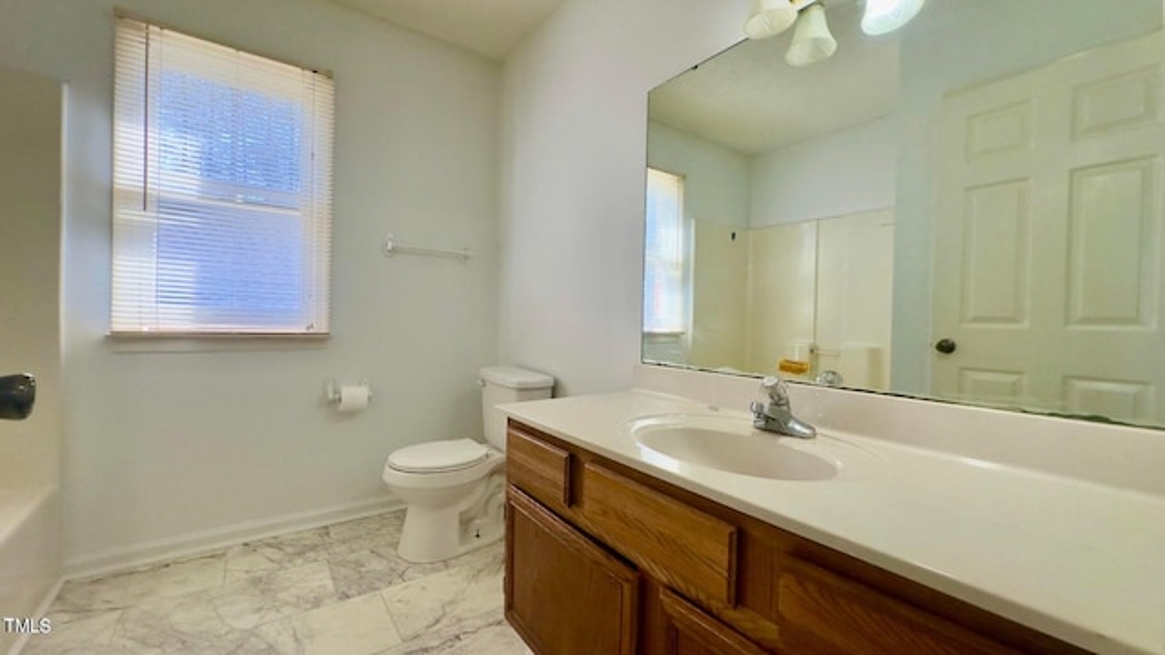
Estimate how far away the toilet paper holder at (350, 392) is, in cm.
216.0
